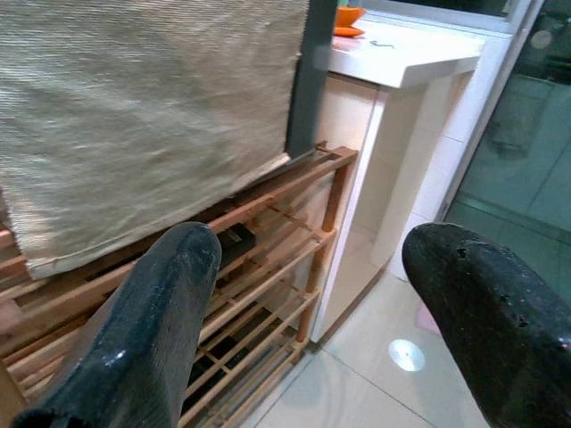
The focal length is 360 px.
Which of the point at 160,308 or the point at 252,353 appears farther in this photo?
the point at 252,353

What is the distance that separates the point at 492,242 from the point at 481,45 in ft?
3.610

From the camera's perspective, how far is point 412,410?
904 millimetres

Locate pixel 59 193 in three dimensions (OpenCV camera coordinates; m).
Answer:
(-0.171, -0.010, 0.270)

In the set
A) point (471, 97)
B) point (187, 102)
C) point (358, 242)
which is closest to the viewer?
point (187, 102)

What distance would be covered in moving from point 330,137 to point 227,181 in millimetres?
353

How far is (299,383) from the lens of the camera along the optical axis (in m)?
0.929

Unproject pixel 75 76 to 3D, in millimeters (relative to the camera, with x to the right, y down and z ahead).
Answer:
(-145, -91, 247)

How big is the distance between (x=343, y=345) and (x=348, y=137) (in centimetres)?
64.0

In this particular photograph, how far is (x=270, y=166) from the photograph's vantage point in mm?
485

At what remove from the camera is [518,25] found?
0.920 m

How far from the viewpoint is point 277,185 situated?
20.94 inches

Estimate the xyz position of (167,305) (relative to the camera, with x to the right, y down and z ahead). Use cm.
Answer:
(-2.1, 1.8, 6.4)

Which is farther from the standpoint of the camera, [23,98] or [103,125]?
[103,125]

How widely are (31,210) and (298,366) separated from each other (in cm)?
85.6

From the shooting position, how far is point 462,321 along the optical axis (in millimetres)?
76

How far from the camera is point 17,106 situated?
23.2 cm

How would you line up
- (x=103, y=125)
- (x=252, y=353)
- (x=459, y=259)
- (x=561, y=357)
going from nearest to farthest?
(x=561, y=357), (x=459, y=259), (x=103, y=125), (x=252, y=353)

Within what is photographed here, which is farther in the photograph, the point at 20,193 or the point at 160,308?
the point at 20,193

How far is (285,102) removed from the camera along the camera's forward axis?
0.462 m

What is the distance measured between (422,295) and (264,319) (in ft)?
2.475

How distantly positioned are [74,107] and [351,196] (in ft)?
1.831

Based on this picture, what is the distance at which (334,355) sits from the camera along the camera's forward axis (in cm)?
100.2
